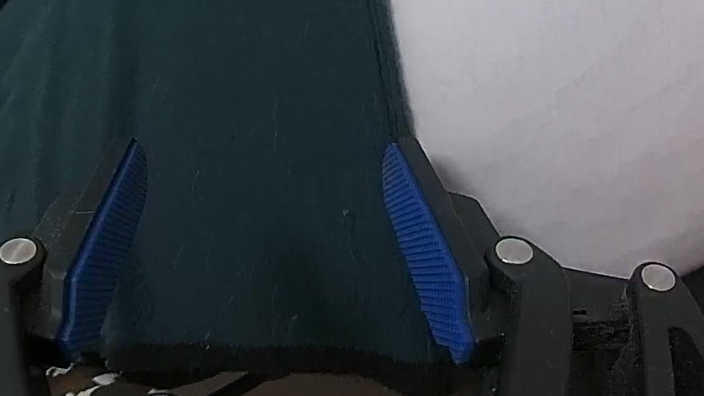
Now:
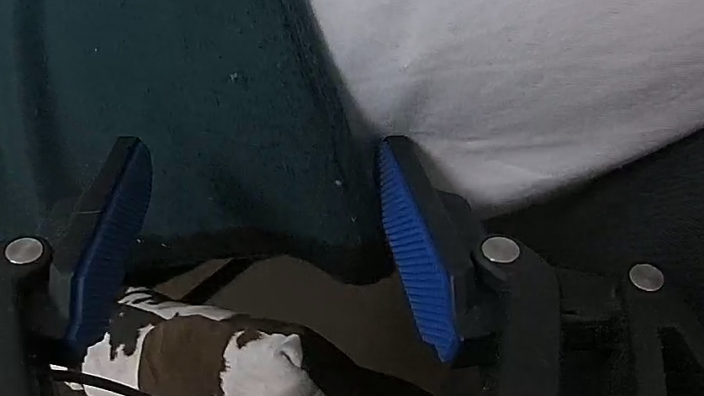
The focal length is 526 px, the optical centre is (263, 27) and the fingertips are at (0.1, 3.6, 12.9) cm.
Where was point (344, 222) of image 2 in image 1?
[419, 341]
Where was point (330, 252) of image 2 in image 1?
[402, 369]
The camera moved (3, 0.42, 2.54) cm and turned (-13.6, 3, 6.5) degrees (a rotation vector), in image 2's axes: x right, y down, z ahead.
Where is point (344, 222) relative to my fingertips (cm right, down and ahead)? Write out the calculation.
Match in image 1: (419, 341)
Lens distortion: too large to triangulate
Depth by eye ≈ 12.1 cm
Right of the camera ≈ 2.0 cm
Down from the camera ≈ 4.8 cm
Offset = (right, down, depth) - fingertips = (2.0, 4.8, 12.1) - (0.1, 3.6, 12.9) = (1.9, 1.2, -0.8) cm
Between the fingers? yes
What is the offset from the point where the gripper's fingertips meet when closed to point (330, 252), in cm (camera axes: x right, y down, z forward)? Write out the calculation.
Match in image 1: (402, 369)
Lens distortion: too large to triangulate
Depth by eye ≈ 12.5 cm
Right of the camera ≈ 1.7 cm
Down from the camera ≈ 5.8 cm
Offset = (right, down, depth) - fingertips = (1.7, 5.8, 12.5) - (0.1, 3.6, 12.9) = (1.6, 2.2, -0.4) cm
Between the fingers? no
